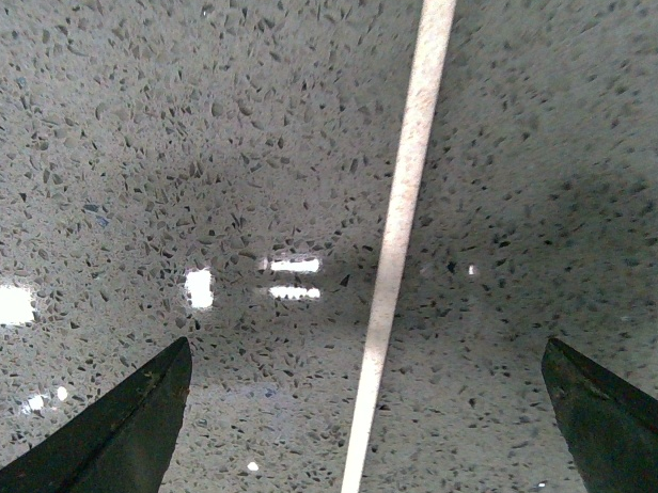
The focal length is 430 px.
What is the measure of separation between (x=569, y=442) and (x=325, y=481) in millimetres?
77

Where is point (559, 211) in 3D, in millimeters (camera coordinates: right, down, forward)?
(59, -9, 109)

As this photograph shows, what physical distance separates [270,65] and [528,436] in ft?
0.418

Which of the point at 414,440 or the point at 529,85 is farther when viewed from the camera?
the point at 414,440

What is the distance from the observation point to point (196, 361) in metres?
0.126

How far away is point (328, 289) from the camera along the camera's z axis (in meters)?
0.118

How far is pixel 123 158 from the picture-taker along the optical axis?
11.2 cm

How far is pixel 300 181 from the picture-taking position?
0.111 metres

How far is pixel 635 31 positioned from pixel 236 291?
117mm

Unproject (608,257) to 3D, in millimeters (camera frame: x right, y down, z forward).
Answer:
(73, 3, 112)

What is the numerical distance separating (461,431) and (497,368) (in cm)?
2.3

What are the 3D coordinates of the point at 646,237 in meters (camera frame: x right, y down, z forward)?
(0.082, -0.002, 0.110)

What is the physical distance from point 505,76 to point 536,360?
77mm

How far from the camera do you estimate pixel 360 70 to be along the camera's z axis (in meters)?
0.104

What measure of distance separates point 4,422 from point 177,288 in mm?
79

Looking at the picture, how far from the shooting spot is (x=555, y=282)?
114 millimetres

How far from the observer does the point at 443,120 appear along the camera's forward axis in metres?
0.106

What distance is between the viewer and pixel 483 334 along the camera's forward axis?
0.389 ft

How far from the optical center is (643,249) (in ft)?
0.362

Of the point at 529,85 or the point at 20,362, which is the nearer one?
the point at 529,85
